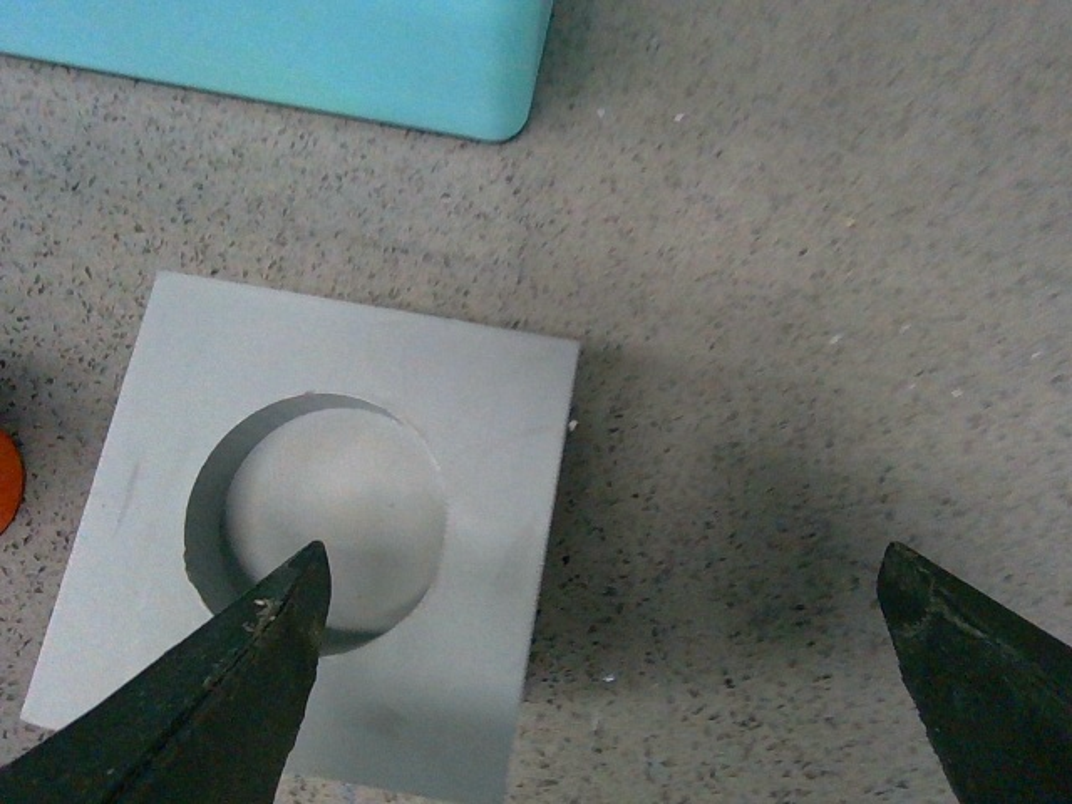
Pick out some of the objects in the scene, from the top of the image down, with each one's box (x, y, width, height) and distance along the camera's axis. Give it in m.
light blue box: [0, 0, 553, 141]; 0.187 m
orange round object: [0, 430, 25, 103]; 0.199 m

